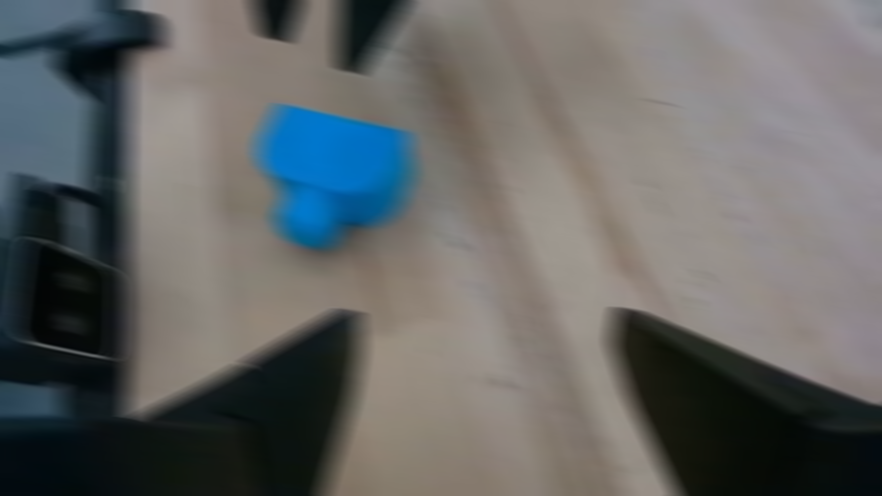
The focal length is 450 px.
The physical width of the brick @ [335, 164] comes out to 6.2 cm.
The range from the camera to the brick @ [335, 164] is 19.4 cm.
